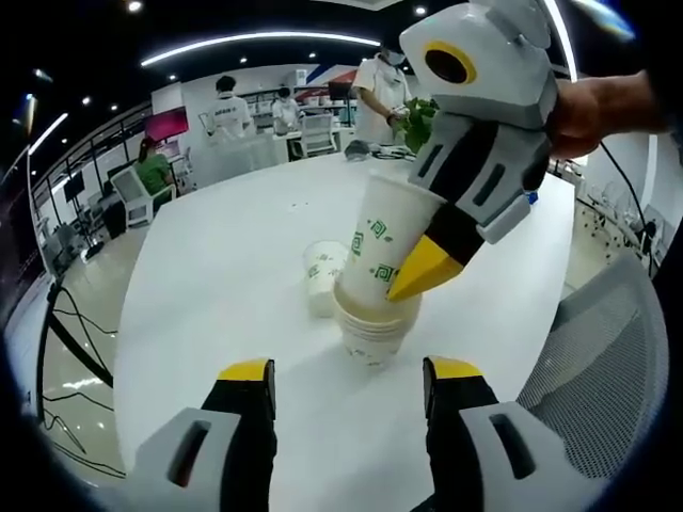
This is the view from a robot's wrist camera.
Query: Please report the distance between the lens and the tall white green-printed paper cup located at <376, 243>. (Unit: metres) Roughly is fine.
Result: Approximately 0.14m
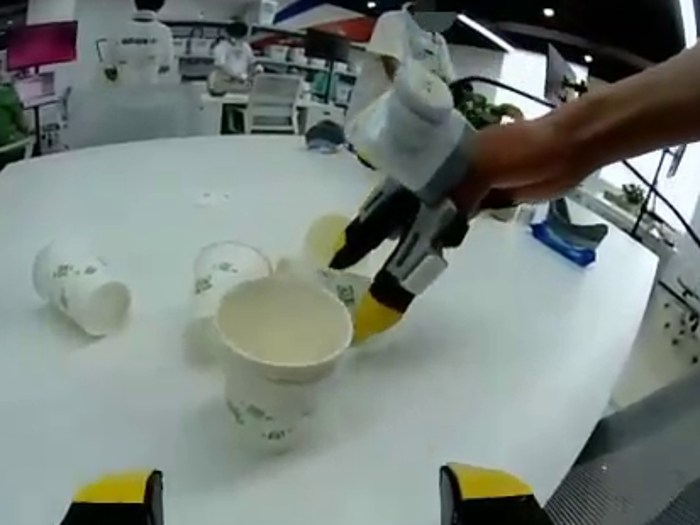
Query: Please report the distance between the lens and the tipped cup located at <83, 287>. (Unit: metres) Roughly is fine.
Result: Approximately 0.23m
